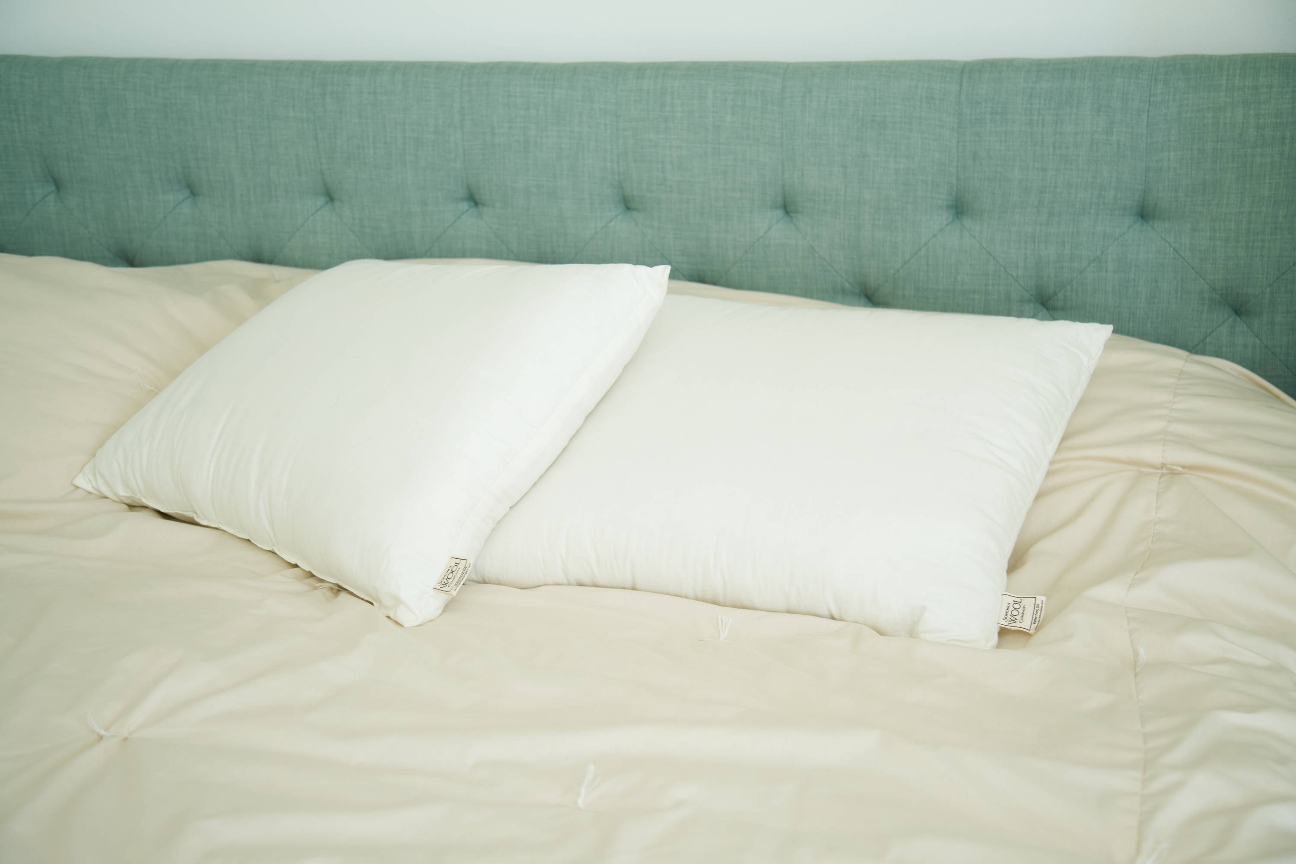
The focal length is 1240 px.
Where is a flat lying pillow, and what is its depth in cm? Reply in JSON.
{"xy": [811, 466], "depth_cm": 117.1}
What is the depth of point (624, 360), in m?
1.33
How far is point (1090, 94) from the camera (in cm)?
142.5
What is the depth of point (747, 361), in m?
1.28
